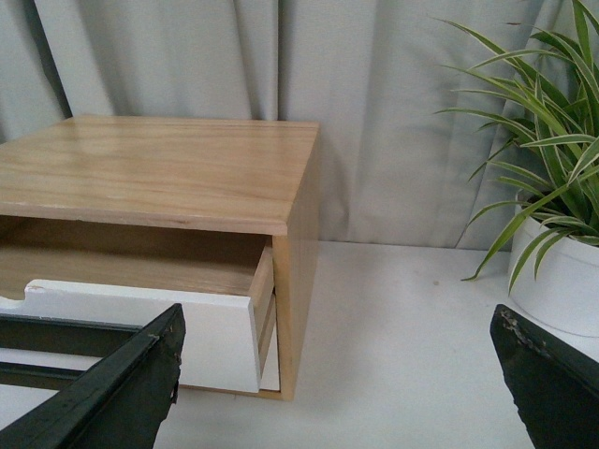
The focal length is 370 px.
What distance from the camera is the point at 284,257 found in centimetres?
27.6

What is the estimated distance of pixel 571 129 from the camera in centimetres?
40.8

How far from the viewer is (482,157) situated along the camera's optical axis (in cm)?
50.6

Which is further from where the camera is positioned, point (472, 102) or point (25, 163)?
point (472, 102)

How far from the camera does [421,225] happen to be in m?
0.582

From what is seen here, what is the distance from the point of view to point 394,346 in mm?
434

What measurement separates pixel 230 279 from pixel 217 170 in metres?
0.101

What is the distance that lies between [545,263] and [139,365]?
0.462 m

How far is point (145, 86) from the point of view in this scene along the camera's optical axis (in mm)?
518

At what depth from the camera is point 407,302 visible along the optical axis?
1.631 feet

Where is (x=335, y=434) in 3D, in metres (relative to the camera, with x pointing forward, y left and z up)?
(0.344, -0.033, -0.191)

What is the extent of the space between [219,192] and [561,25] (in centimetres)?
41.7

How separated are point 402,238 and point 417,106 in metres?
0.213

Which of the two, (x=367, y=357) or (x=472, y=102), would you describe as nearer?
(x=367, y=357)

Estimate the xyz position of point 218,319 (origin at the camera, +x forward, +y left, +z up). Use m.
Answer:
(0.214, 0.047, -0.052)

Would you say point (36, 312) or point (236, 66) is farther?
point (236, 66)

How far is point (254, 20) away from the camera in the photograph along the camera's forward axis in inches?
17.03
